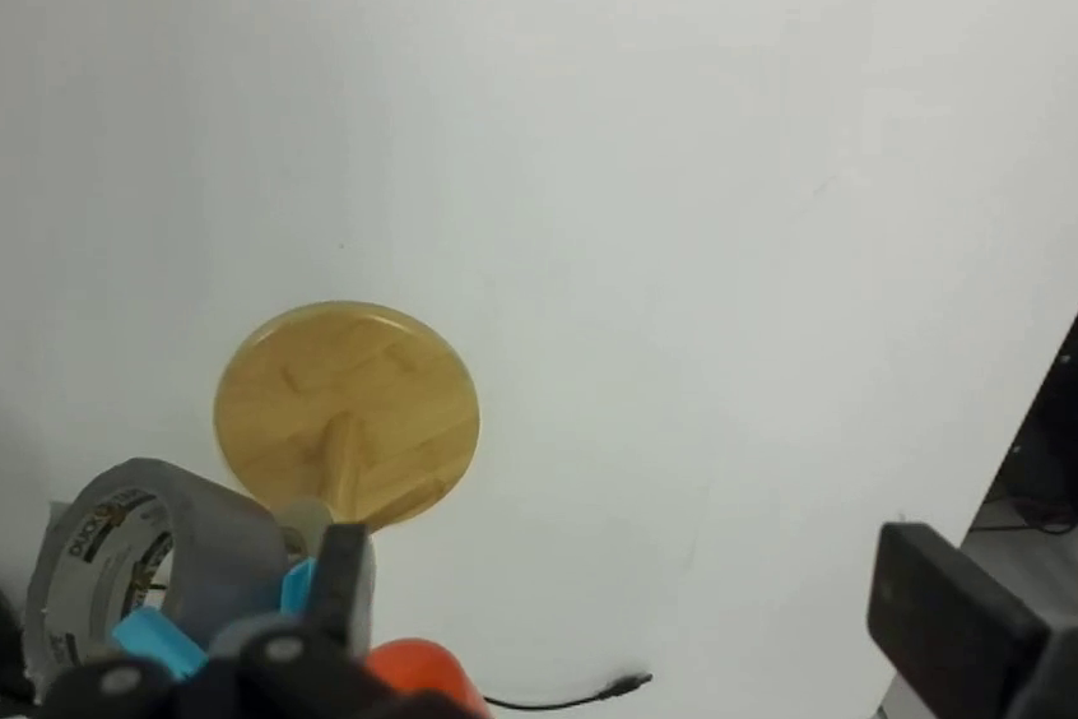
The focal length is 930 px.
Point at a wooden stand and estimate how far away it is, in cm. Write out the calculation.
Position in the image: (345, 400)
Opposite edges: (232, 473), (460, 359)
Size in pixels = sqrt((460 - 232)^2 + (473 - 359)^2) = 255 px
Actual size: about 16.4 cm
Depth = focal length * actual size / size in pixels = 930 * 16.4 / 255 = 59.8 cm
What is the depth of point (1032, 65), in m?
0.477
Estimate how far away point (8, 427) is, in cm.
59.8
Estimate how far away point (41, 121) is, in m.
0.491
